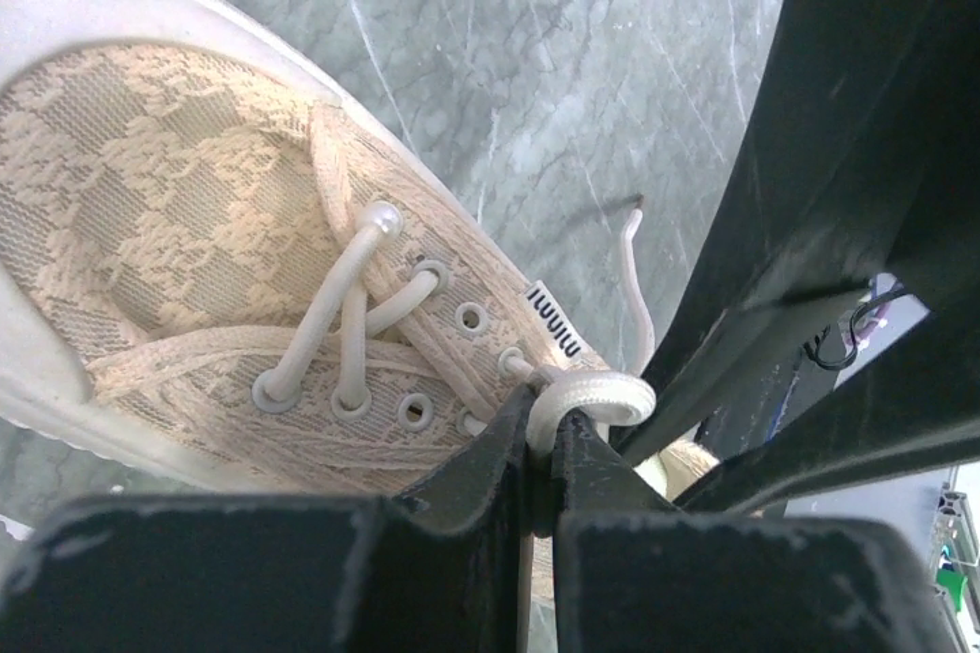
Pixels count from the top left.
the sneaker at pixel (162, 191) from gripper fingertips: 9 cm
